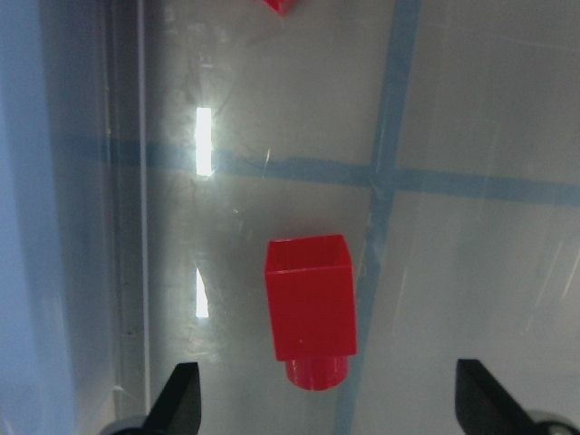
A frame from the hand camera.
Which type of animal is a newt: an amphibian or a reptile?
A newt is an amphibian.

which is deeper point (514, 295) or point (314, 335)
point (514, 295)

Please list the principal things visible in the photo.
Two red objects, blue lines, a grey surface, black gripper fingers

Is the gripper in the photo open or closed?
The gripper is open.

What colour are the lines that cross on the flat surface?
The crossing lines are blue.

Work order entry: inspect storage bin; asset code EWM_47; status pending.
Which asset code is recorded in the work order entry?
The recorded asset code is EWM_47.

